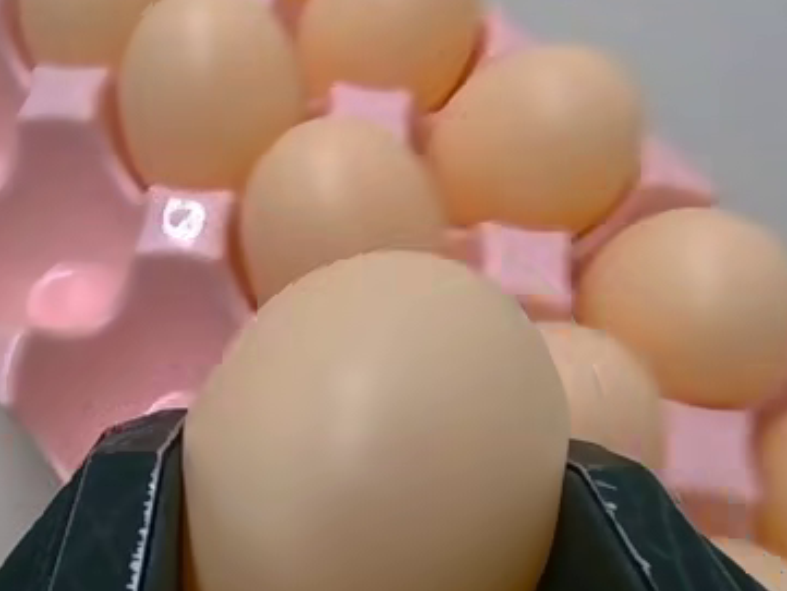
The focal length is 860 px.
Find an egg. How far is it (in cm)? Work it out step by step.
Position in the image: (378, 485)
Opposite edges: (186, 489), (561, 489)
Apparent size = 561 - 186 = 375 px
True size ≈ 3.4 cm
Depth = focal length * true size / apparent size = 860 * 3.4 / 375 = 7.8 cm
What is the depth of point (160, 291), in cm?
16.2
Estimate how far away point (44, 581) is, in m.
0.065
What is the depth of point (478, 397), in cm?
7.5
